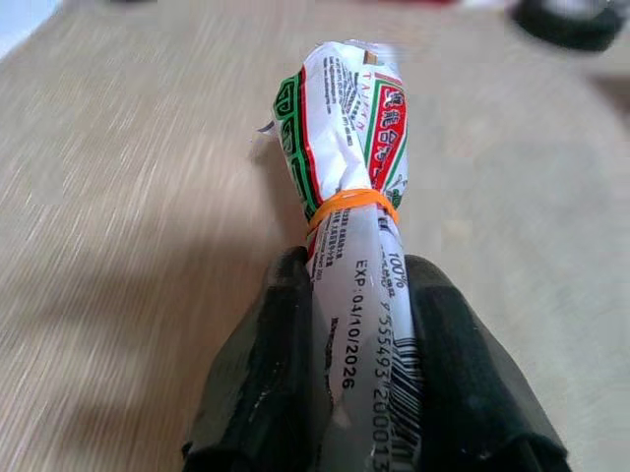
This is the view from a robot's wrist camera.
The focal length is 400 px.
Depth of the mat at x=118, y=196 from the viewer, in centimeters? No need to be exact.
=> Roughly 16cm.
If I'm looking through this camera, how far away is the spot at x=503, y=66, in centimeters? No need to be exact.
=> Approximately 25cm.
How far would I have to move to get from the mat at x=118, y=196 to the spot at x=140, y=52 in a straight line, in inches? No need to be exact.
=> I get 4in.
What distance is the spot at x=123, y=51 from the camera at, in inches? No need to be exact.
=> 9in.
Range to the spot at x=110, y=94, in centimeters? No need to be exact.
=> That's 20cm.
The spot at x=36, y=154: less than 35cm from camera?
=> yes
